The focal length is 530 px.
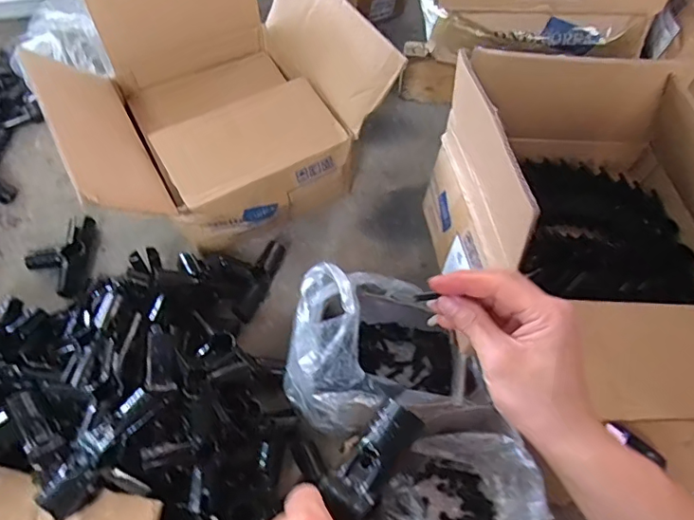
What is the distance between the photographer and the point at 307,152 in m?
0.812

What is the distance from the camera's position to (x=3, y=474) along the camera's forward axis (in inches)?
22.46

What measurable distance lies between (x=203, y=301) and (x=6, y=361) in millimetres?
245

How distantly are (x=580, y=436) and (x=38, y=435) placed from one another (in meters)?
0.506

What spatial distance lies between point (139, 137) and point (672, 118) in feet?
2.484

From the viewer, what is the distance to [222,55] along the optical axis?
3.117 feet

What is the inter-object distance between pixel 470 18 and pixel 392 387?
0.561m

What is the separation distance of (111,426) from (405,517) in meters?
0.342

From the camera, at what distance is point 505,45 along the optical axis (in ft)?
2.695

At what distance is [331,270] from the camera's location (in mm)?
702

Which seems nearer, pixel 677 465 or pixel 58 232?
pixel 677 465

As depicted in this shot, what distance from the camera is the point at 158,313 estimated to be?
0.719 m

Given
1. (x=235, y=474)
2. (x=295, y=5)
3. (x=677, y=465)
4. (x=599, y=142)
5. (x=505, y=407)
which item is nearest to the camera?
(x=505, y=407)

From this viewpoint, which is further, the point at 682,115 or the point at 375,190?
the point at 375,190

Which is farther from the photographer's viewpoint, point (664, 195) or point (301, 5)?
point (301, 5)

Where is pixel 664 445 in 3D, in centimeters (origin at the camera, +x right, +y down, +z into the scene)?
(43.0, 25.1, 72.2)

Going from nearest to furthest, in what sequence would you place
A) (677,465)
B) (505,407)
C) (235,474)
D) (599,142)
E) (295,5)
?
(505,407) → (235,474) → (677,465) → (599,142) → (295,5)

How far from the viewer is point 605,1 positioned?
75.6cm

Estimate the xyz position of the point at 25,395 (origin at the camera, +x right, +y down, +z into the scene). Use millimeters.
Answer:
(-332, 139, 549)

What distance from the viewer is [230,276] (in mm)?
799

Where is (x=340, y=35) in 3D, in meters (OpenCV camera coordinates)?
(-0.010, -0.351, 0.834)

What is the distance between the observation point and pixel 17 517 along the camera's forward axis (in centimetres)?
53.5

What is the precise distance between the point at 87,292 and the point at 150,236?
0.148 m
